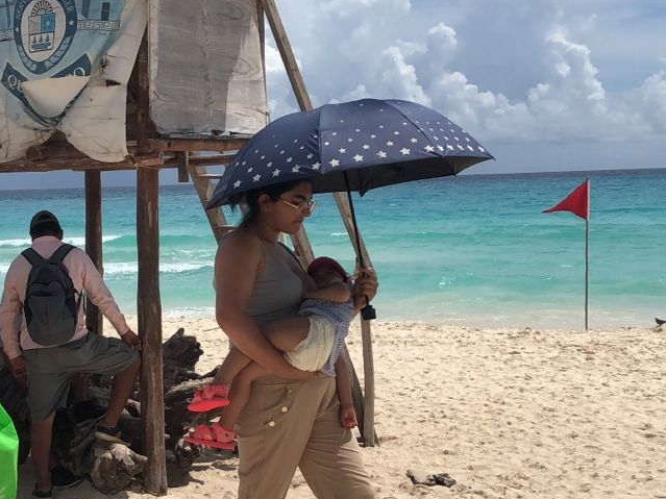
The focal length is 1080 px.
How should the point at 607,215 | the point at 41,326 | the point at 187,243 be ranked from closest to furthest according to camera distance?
the point at 41,326, the point at 187,243, the point at 607,215

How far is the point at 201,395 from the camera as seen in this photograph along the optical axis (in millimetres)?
6447

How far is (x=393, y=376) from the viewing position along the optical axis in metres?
11.8

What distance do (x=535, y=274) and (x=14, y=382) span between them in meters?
23.6

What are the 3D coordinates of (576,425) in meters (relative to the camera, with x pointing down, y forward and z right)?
(1.47, 9.22, 2.01)

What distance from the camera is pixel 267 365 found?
3441mm

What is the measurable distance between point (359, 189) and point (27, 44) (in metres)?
3.31

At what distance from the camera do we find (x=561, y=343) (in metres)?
14.1

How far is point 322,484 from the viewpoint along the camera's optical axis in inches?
145

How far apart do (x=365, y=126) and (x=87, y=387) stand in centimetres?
434

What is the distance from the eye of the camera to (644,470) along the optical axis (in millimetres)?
7773

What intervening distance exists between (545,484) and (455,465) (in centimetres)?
74

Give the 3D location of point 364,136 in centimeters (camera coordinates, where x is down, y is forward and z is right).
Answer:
(-38, 362, 10)

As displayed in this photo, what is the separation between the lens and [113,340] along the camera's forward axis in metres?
6.89

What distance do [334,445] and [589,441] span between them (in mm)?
5417

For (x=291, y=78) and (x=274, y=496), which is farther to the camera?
(x=291, y=78)

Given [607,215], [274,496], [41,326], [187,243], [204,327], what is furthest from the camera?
[607,215]

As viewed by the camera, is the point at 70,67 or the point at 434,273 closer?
the point at 70,67

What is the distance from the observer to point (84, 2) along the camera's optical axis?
21.6 feet

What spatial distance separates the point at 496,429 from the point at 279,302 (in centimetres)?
586

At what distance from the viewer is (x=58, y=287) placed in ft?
20.7

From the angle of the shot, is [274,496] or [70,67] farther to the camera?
[70,67]

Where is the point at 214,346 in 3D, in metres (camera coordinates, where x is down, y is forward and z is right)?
(1.30, 14.41, -1.60)
